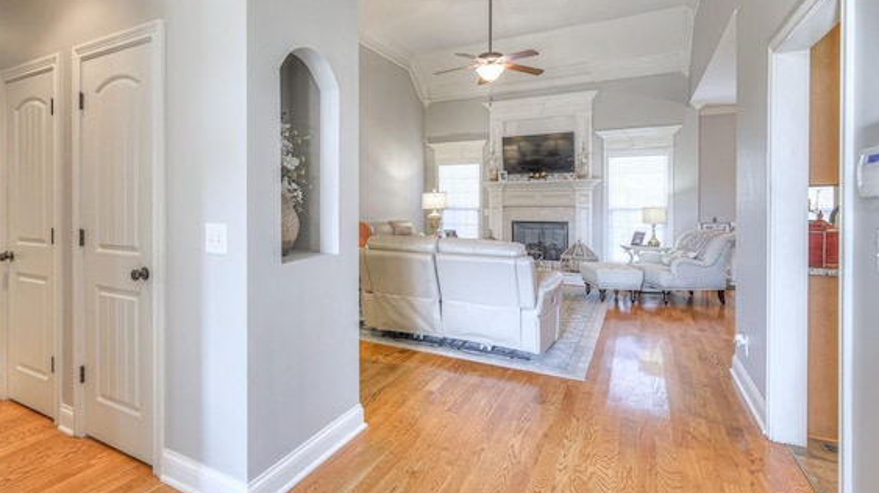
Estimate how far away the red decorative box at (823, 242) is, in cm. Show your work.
Opposite edges: (823, 221), (823, 269)
True span ≈ 25.2 cm
Apparent span = 269 - 221 = 48 px
Focal length ≈ 460 px
Depth = focal length · true span / apparent span = 460 · 25.2 / 48 = 241.5 cm
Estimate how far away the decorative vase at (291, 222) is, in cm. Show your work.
Opposite edges: (286, 190), (286, 255)
True span ≈ 33.6 cm
Apparent span = 255 - 190 = 65 px
Depth = focal length · true span / apparent span = 460 · 33.6 / 65 = 237.8 cm
